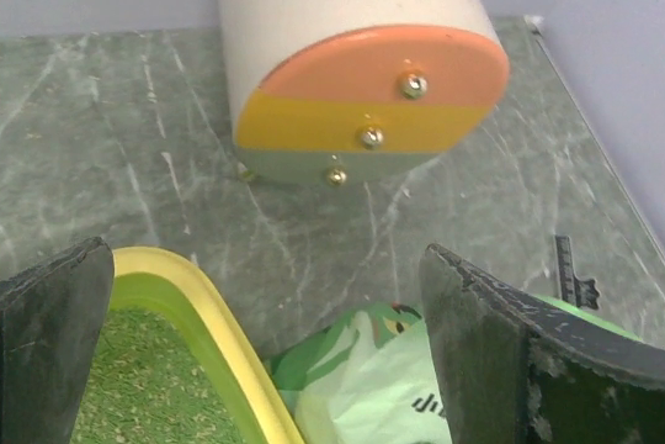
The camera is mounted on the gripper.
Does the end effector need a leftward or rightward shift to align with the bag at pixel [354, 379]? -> right
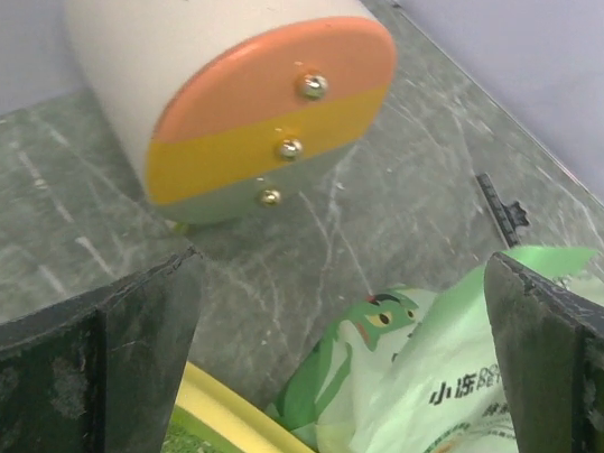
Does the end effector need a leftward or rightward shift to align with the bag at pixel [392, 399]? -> right
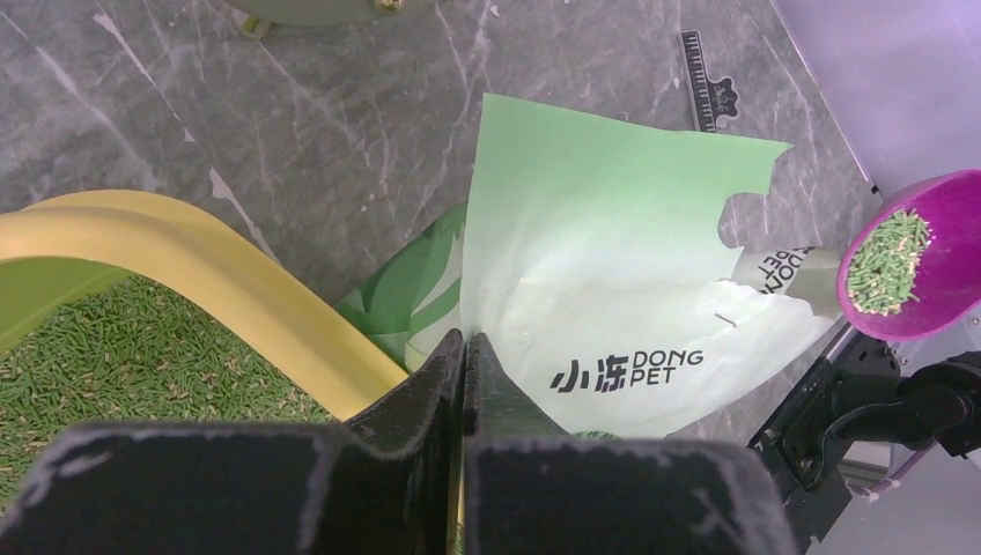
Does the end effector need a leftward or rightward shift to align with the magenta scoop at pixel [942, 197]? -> right
